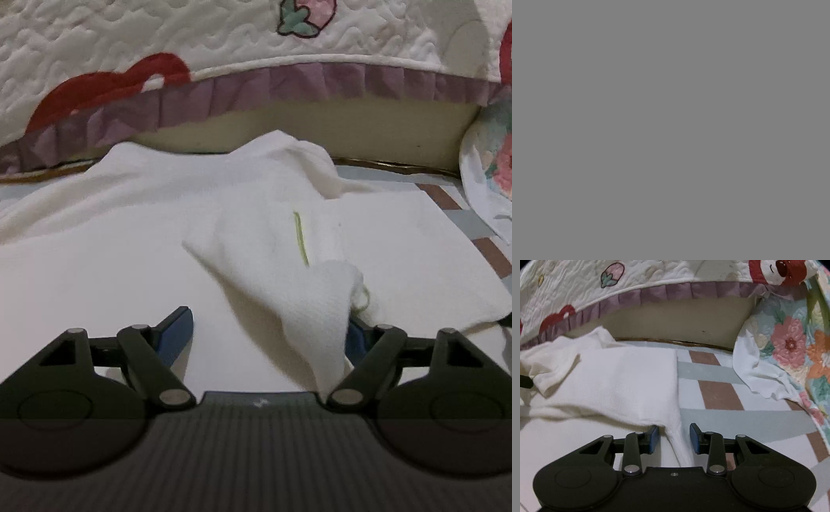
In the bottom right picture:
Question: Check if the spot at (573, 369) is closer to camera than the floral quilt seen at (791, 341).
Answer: Yes

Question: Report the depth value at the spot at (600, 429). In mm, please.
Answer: 156

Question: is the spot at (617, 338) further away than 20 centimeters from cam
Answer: Yes

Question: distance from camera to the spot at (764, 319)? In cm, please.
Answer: 31.7

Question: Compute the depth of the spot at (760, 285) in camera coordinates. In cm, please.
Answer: 24.4

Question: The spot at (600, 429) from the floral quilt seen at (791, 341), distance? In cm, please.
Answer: 53.6

